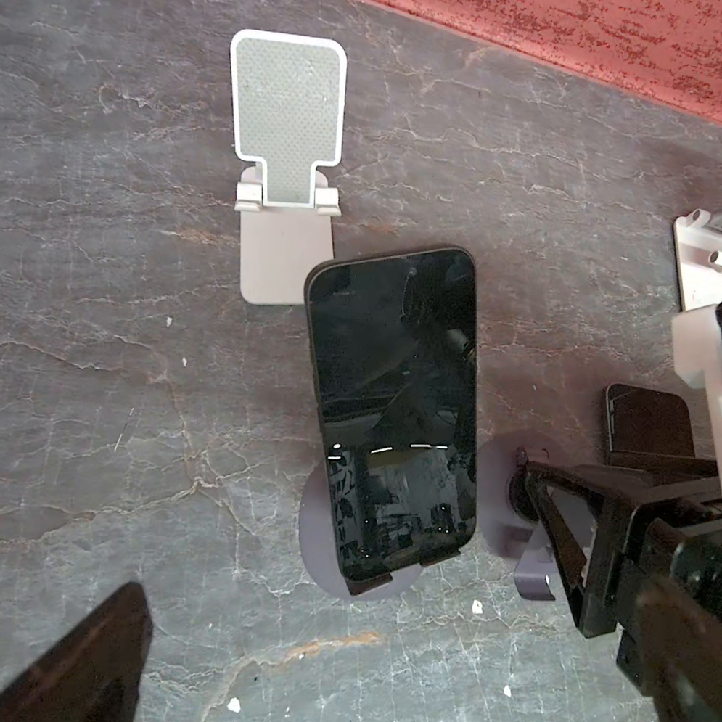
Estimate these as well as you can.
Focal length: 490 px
What's the left/right, up/down, in/out move that gets the jaws onto the phone stand at [289, 71] in cm? Answer: 6.0 cm left; 8.3 cm up; 25.6 cm forward.
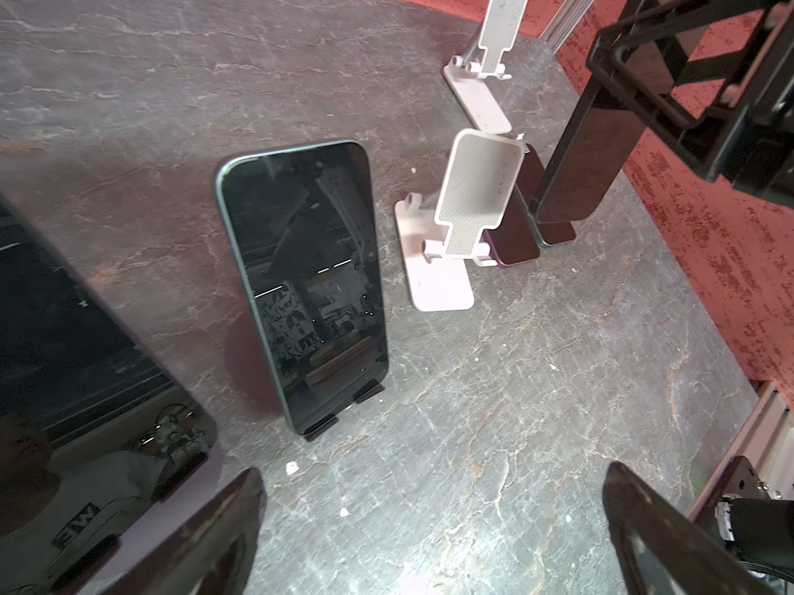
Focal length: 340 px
What's the left/right, up/down, in/out move that gets the jaws onto the white stand at [486, 151] in cm? Answer: 3.9 cm right; 5.9 cm up; 20.4 cm forward.
